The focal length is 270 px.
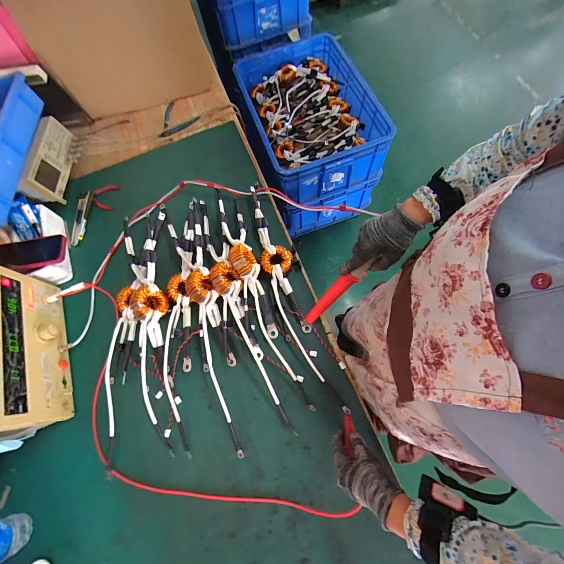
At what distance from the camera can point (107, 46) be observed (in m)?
0.94

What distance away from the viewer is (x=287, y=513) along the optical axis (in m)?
0.50

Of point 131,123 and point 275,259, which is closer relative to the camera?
point 275,259

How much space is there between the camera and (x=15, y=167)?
64.6 cm

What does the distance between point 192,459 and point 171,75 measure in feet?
4.16

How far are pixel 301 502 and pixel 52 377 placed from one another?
569 millimetres

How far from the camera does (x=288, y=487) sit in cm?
51.3

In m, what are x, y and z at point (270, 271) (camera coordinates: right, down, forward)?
(-0.026, -0.024, 0.629)

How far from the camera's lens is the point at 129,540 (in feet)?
1.65

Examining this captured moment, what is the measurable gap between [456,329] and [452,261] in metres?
0.06

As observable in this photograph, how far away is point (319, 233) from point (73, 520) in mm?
1396

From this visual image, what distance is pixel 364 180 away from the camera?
43.02 inches

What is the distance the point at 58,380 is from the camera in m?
0.58

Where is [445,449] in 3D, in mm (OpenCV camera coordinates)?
(229, 234, 376)

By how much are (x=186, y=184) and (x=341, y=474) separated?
2.477 feet

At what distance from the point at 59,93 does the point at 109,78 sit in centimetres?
34.8

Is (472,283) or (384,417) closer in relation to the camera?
(472,283)

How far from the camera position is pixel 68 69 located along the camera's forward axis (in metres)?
1.00

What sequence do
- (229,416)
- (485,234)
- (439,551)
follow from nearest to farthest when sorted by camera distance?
(485,234), (439,551), (229,416)

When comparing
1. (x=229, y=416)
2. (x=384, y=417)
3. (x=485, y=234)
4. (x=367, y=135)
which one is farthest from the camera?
(x=367, y=135)

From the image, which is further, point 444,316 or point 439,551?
point 439,551

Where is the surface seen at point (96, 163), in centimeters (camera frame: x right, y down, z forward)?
(-58.3, -37.5, 84.5)

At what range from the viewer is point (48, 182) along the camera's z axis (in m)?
0.70
